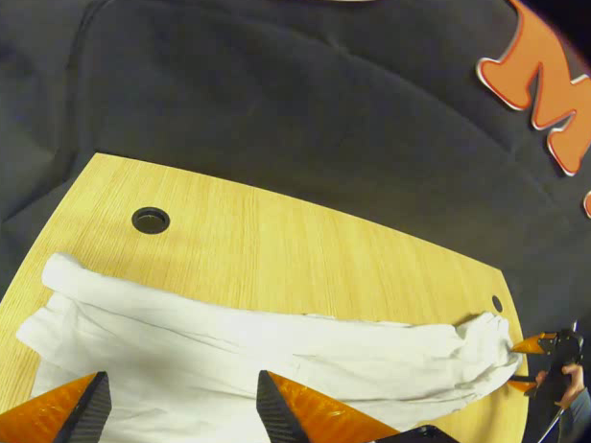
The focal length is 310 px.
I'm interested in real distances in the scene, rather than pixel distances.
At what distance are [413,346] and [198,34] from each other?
0.565 metres

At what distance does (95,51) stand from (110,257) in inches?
12.89

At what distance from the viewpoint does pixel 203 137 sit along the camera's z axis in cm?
44.4

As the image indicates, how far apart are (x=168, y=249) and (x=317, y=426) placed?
13.77 inches

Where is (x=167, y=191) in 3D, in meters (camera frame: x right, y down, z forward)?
(-0.207, -0.060, 0.470)

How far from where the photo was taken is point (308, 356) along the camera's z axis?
335 millimetres

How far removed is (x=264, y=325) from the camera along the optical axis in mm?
315

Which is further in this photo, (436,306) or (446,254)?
(446,254)

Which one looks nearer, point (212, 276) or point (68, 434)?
point (68, 434)

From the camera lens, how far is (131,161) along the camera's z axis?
463 millimetres

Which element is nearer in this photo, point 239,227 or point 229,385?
point 229,385

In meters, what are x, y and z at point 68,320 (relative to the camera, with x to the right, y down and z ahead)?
(-0.231, 0.119, 0.239)

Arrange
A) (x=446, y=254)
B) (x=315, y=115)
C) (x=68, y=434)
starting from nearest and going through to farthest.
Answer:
(x=68, y=434)
(x=315, y=115)
(x=446, y=254)

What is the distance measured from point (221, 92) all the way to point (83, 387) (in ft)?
1.323

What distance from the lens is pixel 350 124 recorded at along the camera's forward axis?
0.420 m

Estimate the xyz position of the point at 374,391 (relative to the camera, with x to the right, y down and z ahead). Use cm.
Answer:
(12.8, 24.3, 34.6)

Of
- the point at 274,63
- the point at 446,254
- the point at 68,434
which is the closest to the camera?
the point at 68,434

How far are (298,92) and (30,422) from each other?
435 millimetres

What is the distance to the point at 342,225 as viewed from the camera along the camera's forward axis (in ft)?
1.946

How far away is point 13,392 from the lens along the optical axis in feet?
0.512

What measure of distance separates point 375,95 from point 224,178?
0.990 feet

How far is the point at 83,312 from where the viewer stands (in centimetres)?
25.3

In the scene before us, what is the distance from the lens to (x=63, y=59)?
0.884 feet
